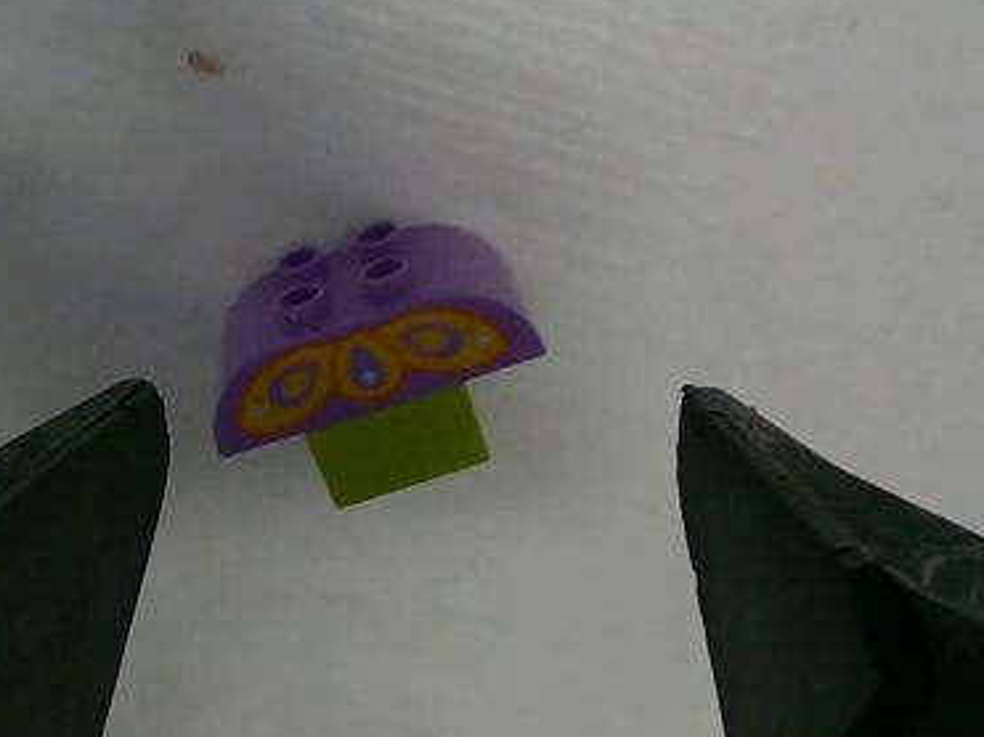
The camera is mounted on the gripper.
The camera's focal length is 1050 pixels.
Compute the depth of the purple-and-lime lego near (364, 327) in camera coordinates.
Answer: 18.4cm from the camera.
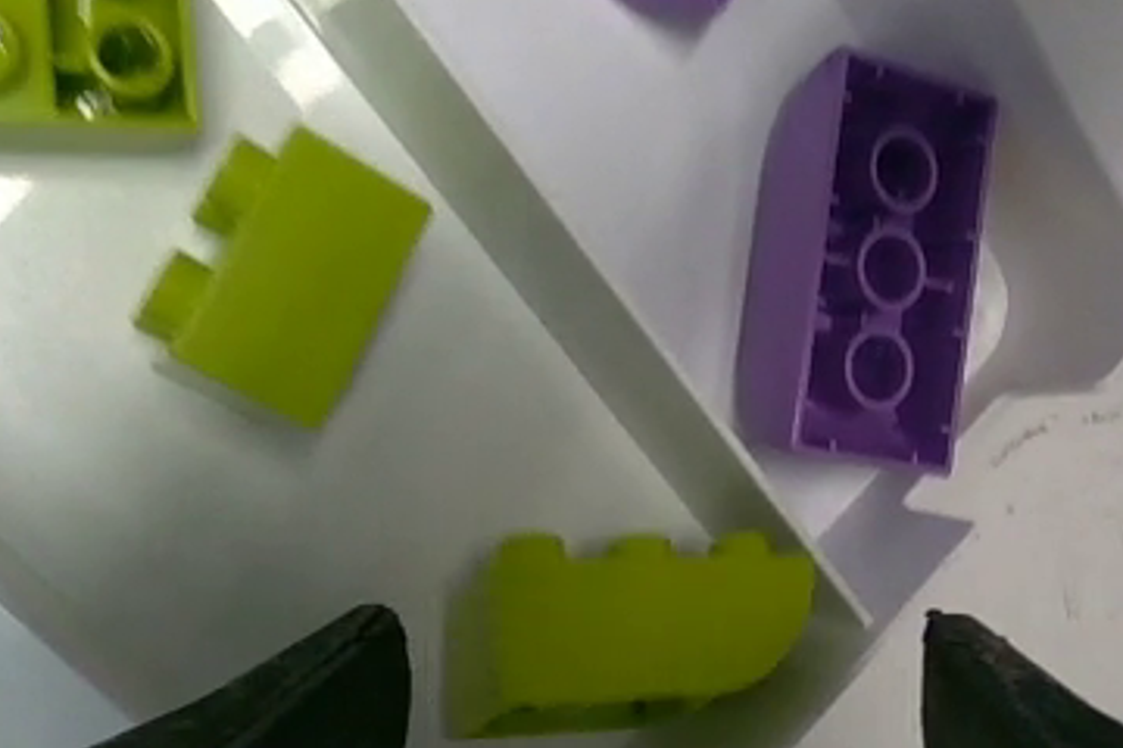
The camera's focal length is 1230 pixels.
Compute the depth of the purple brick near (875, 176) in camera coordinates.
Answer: 19.4cm from the camera.
